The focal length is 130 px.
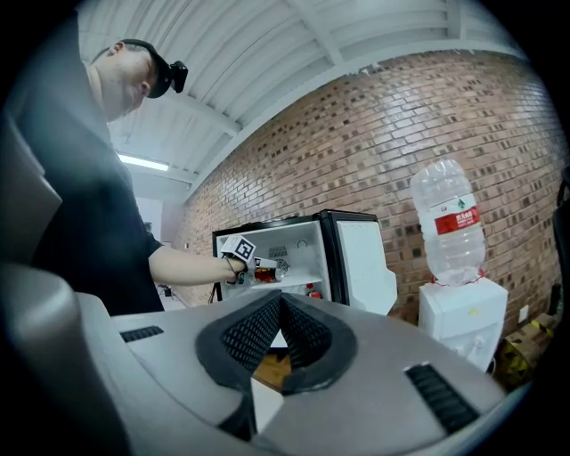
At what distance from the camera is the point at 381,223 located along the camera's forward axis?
0.638m

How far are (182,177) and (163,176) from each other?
0.428 meters

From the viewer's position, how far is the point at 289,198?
3.363 ft

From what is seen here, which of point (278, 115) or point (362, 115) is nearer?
point (362, 115)

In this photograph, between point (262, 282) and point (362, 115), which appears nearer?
point (262, 282)

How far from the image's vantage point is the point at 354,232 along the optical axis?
443 millimetres

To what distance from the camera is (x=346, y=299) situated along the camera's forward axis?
0.346m

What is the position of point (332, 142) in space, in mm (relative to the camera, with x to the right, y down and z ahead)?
(347, -577, 835)

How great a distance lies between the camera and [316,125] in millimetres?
916

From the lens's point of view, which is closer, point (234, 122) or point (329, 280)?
point (329, 280)

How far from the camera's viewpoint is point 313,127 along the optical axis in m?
0.935

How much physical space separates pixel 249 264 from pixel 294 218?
0.700 feet

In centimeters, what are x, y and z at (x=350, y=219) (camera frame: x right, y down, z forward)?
(24.1, -1.6, 45.4)

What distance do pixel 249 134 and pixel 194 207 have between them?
1842 millimetres

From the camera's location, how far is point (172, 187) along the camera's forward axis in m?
2.572

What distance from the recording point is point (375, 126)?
65.5 cm

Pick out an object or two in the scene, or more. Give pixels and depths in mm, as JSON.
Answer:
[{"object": "can", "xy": [265, 273], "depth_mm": 508}]

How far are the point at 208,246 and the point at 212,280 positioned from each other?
173.9cm
